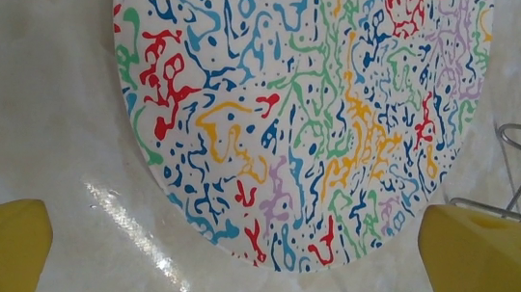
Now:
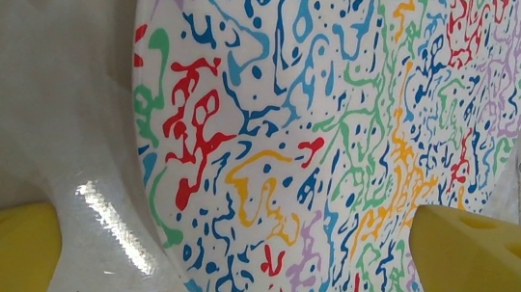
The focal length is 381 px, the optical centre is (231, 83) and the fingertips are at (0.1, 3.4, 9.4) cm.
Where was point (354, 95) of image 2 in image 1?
[301, 59]
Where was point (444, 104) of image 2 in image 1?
[395, 69]
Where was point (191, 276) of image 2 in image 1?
[172, 190]
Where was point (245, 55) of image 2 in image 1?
[201, 28]
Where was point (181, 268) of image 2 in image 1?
[163, 183]
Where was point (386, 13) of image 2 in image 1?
out of view
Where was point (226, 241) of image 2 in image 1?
[201, 171]
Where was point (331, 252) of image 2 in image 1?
[301, 194]
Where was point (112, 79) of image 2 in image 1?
[104, 48]
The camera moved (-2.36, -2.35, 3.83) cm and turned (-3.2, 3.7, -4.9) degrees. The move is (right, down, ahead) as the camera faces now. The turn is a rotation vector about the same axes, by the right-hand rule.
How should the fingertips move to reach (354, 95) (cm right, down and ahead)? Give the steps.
In image 1: (301, 59)
Lens distortion: small
With the camera's turn undone = (301, 59) rotated by (3.2, -3.7, 4.9) degrees = (279, 43)
Disparity in x = 279 - 354 = -75 px
Pixels from centre = 279 - 231 = 48 px
Depth = (focal length * move right - pixels from centre * move ahead) / disparity = (381 * (-2.36) - 48 * 3.83) / (-75) = (-899.16 - 183.84) / (-75) = -1083 / (-75) = 14.4 cm
Right of the camera = (x - centre x) * depth / focal length = (354 - 231) * 14.4 / 381 = 4.6 cm
Down from the camera = (y - centre y) * depth / focal length = (95 - 83) * 14.4 / 381 = 0.5 cm
Offset = (right, down, depth) - fingertips = (4.6, 0.5, 14.4) - (0.1, 3.4, 9.4) = (4.5, -2.9, 5.0) cm
Between the fingers? no
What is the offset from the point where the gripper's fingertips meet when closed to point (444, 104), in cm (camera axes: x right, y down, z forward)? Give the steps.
In image 1: (395, 69)
Lens distortion: small
With the camera's turn undone = (395, 69) rotated by (3.2, -3.7, 4.9) degrees = (368, 61)
Disparity in x = 368 - 444 = -76 px
Pixels from centre = 368 - 231 = 137 px
Depth = (focal length * move right - pixels from centre * move ahead) / disparity = (381 * (-2.36) - 137 * 3.83) / (-76) = (-899.16 - 524.71) / (-76) = -1423.87 / (-76) = 18.7 cm
Right of the camera = (x - centre x) * depth / focal length = (444 - 231) * 18.7 / 381 = 10.5 cm
Down from the camera = (y - centre y) * depth / focal length = (104 - 83) * 18.7 / 381 = 1.0 cm
Offset = (right, down, depth) - fingertips = (10.5, 1.0, 18.7) - (0.1, 3.4, 9.4) = (10.4, -2.4, 9.3) cm
Between the fingers? no
